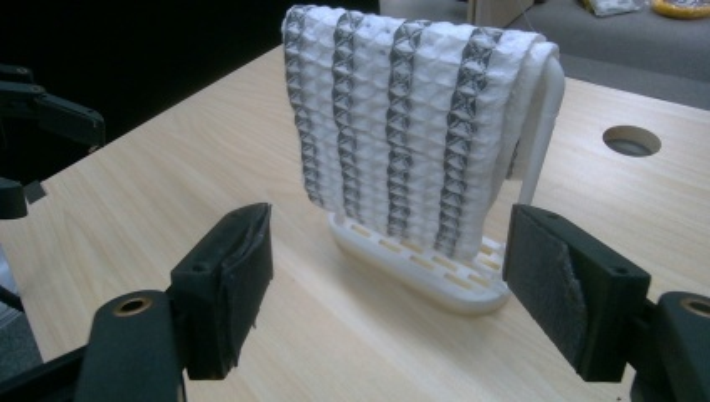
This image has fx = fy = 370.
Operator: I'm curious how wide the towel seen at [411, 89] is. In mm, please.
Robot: The true width of the towel seen at [411, 89] is 138 millimeters.
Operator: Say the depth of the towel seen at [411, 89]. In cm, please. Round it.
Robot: The camera sees the towel seen at [411, 89] at a depth of 18 centimeters.
